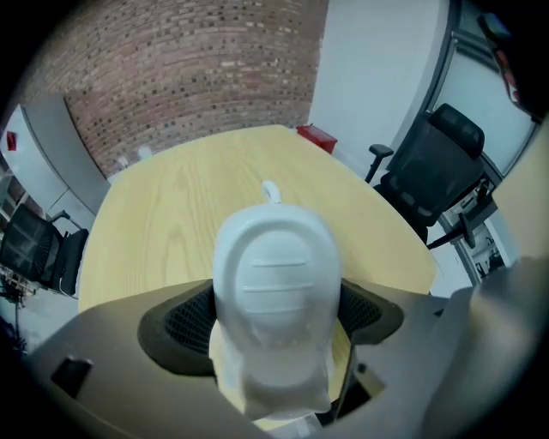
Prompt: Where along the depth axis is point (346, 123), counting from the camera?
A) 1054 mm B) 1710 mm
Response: A) 1054 mm

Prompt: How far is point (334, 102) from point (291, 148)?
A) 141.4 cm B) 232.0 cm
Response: A) 141.4 cm

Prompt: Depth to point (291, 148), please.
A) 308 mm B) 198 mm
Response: A) 308 mm

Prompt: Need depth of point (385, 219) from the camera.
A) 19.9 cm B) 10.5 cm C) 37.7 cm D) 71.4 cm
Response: A) 19.9 cm

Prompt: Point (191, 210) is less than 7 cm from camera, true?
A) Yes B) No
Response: B) No

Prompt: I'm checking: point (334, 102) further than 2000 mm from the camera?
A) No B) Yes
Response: A) No

